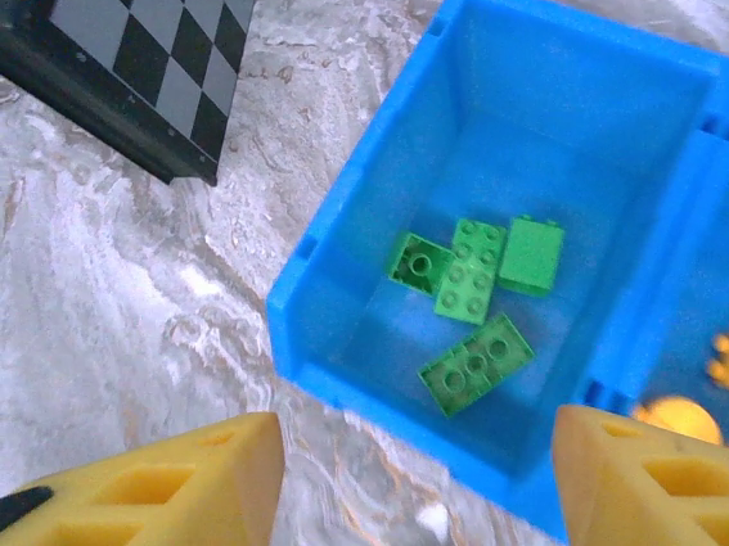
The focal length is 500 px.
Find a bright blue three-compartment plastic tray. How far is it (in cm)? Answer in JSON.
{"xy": [565, 89], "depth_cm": 30.6}
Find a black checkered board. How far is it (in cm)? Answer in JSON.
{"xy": [142, 37], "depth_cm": 29.8}
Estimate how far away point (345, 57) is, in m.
0.403
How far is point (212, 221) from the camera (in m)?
0.377
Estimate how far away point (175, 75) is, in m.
0.331
